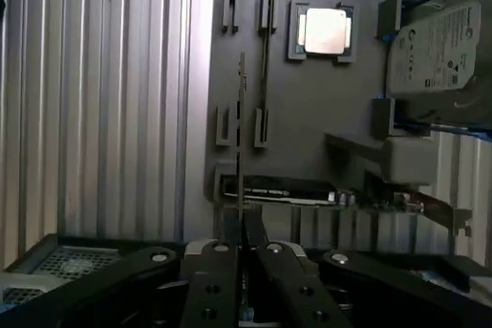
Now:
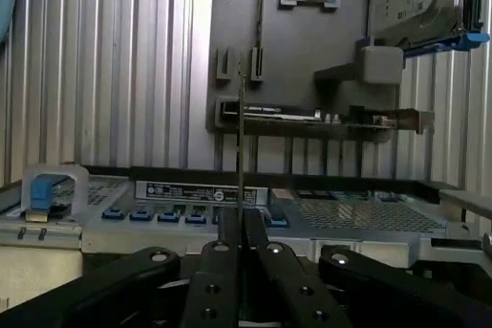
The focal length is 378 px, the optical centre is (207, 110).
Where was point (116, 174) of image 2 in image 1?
[104, 246]
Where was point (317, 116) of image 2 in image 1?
[331, 199]
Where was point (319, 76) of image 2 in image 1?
[332, 141]
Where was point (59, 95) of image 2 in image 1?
[40, 157]
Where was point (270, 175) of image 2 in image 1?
hidden
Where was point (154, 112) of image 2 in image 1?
[145, 177]
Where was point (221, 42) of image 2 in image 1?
[220, 99]
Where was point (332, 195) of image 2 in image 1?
hidden
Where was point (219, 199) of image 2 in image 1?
hidden
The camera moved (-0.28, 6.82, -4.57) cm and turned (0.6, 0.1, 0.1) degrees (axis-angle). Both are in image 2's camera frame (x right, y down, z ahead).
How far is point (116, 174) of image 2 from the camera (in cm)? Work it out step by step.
Same point in image 1: (104, 246)
Lens distortion: small
With the camera's turn undone = (104, 246) rotated by (-0.6, -0.1, -0.1) degrees = (103, 251)
Parallax in y = 251 − 174 = 77 px
Pixels from centre = 251 − 110 = 141 px
Depth = (focal length × move down − pixels from centre × move ahead) ÷ parallax = (378 × 6.82 − 141 × (-4.57)) ÷ 77 = (2577.96 − (-644.37)) ÷ 77 = 3222.33 ÷ 77 = 41.8 cm
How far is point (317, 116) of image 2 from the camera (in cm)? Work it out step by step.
Same point in image 1: (331, 199)
Lens distortion: small
With the camera's turn undone = (331, 199) rotated by (-0.6, -0.1, -0.1) degrees = (331, 203)
Parallax in y = 203 − 116 = 87 px
Pixels from centre = 203 − 110 = 93 px
Depth = (focal length × move down − pixels from centre × move ahead) ÷ parallax = (378 × 6.82 − 93 × (-4.57)) ÷ 87 = (2577.96 − (-425.01)) ÷ 87 = 3002.97 ÷ 87 = 34.5 cm
